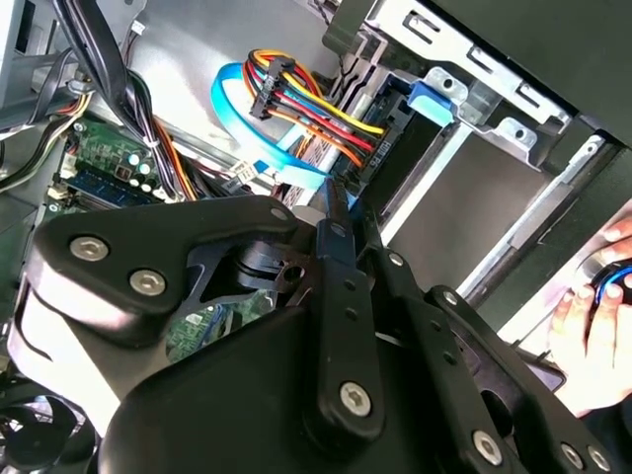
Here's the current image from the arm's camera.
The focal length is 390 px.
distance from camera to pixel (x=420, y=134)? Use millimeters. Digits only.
155

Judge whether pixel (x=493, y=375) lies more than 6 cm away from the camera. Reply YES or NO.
YES

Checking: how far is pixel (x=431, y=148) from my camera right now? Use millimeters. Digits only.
158

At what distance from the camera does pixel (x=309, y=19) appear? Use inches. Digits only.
10.5

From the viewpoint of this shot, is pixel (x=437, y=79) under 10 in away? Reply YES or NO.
YES

